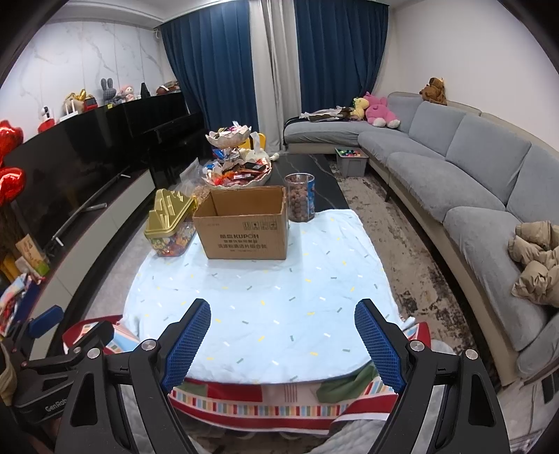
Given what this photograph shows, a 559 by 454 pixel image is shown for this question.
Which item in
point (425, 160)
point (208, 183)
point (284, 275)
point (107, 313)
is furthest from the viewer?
point (425, 160)

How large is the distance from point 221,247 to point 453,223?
3.099ft

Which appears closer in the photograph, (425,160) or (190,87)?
(425,160)

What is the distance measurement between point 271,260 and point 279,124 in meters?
2.510

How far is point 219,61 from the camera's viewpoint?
6.412ft

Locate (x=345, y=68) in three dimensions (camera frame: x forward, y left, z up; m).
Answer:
(2.087, -0.819, 2.262)

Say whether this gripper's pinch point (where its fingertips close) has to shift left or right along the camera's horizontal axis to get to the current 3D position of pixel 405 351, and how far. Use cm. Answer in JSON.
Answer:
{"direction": "right", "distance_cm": 5.2}

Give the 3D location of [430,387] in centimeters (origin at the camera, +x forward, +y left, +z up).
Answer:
(5.2, -5.5, -5.5)

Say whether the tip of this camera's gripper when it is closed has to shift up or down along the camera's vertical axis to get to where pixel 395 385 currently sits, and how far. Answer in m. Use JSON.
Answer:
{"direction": "down", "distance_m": 0.024}

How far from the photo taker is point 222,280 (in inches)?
21.75

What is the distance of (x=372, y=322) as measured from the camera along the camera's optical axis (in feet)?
0.321

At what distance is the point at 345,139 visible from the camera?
1.930 metres

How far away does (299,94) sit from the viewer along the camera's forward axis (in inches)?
93.33

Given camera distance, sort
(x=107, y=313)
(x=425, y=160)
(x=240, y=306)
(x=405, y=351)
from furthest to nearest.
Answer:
(x=425, y=160), (x=107, y=313), (x=240, y=306), (x=405, y=351)

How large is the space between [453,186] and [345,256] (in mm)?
837

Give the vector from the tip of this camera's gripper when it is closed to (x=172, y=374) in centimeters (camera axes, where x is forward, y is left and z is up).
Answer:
(-6.0, 4.8, -2.0)

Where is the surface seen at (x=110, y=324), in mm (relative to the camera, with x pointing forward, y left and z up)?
(128, 145, -71)

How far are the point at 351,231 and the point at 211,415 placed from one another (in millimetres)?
644

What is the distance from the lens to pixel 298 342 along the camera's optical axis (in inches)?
15.85

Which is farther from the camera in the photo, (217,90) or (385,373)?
(217,90)

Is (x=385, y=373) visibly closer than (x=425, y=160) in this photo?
Yes

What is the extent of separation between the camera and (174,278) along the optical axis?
0.565 m

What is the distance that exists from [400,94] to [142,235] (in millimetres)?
3307

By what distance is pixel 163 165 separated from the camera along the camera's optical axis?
1.907 metres

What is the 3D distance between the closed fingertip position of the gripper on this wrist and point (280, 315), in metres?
0.352

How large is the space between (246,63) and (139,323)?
290.5cm

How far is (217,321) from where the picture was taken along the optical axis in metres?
0.455
